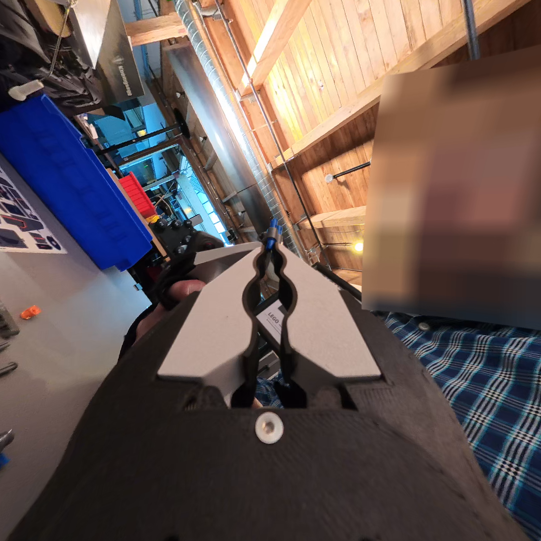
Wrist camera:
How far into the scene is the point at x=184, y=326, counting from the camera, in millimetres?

79 millimetres

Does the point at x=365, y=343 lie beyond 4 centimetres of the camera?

yes

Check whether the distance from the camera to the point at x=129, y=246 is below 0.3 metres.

no

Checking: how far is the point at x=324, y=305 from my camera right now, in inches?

3.4 inches

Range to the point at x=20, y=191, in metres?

0.330 metres

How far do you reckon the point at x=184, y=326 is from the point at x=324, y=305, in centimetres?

5.1 centimetres

